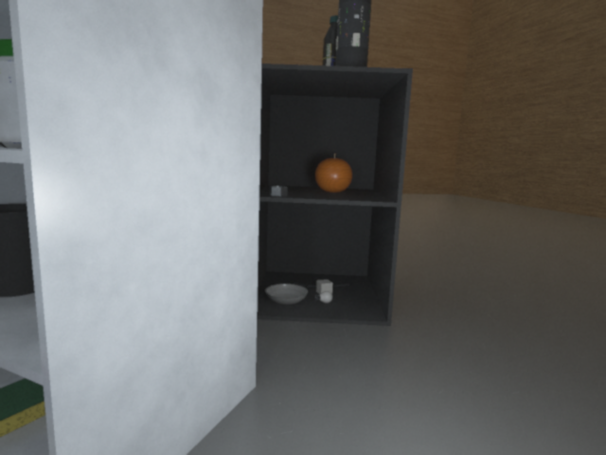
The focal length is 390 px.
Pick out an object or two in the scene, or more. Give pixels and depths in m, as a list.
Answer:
- bowl (286, 293): 0.886 m

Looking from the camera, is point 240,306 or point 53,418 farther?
point 240,306

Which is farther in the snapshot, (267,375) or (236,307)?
(267,375)

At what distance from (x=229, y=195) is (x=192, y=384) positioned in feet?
0.69

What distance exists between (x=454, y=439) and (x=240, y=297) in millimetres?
307

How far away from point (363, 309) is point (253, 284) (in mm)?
382

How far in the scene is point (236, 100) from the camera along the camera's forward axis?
43.4 cm

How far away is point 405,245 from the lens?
151.3 centimetres

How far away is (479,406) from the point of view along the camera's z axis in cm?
52.6

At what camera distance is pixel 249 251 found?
49.6cm

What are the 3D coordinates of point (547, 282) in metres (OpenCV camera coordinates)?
(0.697, 0.155, 1.104)

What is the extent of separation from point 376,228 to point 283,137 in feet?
1.10

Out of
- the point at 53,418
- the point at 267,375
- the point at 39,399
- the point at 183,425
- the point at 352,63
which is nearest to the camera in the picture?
the point at 53,418

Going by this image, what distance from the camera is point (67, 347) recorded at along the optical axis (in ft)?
0.92

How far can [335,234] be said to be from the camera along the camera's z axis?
1.05 meters

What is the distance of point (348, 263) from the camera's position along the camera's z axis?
1.06 meters

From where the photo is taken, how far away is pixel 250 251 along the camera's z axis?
49.8 cm

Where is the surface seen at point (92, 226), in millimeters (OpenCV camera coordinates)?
(-156, -1, 288)
